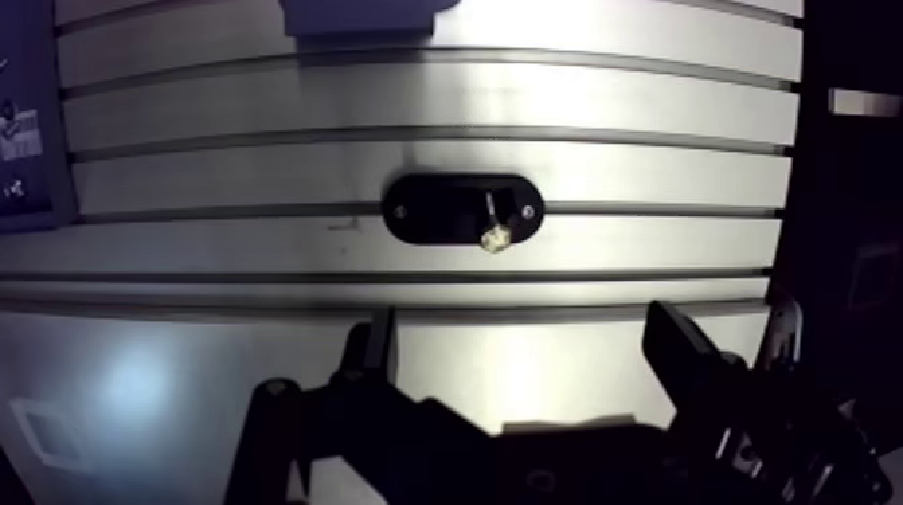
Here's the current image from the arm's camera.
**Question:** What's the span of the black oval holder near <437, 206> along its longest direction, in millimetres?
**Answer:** about 104 mm

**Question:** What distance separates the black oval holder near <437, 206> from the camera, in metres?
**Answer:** about 0.324 m

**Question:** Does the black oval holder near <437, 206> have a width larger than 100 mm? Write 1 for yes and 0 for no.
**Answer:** 0

